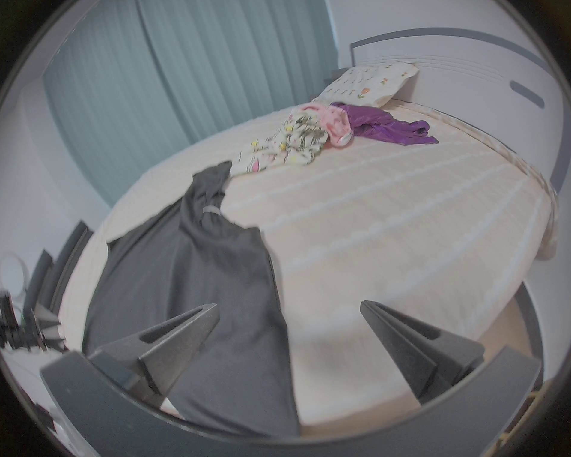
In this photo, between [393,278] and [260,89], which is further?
[260,89]

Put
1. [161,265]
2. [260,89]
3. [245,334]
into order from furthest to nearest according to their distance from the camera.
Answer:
1. [260,89]
2. [161,265]
3. [245,334]

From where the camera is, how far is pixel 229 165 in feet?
1.25

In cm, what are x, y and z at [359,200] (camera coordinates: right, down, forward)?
(11.5, -4.4, 22.5)

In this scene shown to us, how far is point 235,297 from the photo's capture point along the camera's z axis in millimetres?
169

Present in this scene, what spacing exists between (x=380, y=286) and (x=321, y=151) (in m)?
0.34

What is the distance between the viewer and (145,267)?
9.74 inches

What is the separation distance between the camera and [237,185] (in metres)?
0.35

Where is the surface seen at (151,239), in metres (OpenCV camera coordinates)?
(-0.321, 0.027, 0.301)

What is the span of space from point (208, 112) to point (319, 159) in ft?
4.93

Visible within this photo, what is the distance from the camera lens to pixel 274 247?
0.21 metres

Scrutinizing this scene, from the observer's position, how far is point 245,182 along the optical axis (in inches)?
13.60

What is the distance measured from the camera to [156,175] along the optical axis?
79.0cm

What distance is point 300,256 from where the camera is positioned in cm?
18.9

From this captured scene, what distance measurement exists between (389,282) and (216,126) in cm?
175.2

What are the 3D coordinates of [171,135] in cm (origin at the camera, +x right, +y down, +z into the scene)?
(-116.0, -94.0, 120.2)

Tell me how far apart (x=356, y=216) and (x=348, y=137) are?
0.854ft

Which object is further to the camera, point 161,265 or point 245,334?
point 161,265

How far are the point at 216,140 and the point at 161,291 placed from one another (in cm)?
92.6

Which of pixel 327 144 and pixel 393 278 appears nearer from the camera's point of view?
pixel 393 278

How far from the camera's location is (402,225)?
0.18 meters

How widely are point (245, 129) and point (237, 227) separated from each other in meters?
0.84

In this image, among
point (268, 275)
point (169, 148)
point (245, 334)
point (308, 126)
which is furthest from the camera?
point (169, 148)
